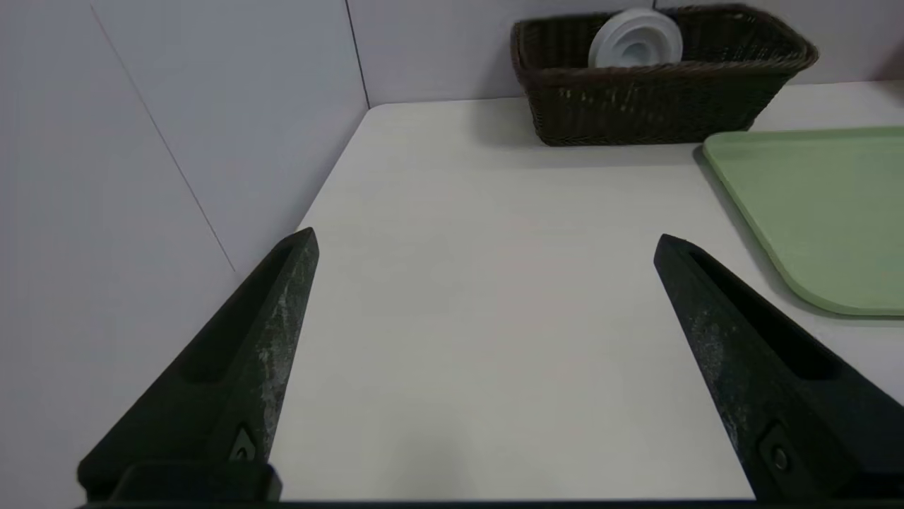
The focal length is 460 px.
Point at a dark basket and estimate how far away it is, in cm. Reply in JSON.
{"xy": [669, 103], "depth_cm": 47.7}
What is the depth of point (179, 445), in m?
0.064
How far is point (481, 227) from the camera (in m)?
0.438
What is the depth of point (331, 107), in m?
0.580
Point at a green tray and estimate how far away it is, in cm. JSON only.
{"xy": [814, 181], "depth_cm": 43.7}
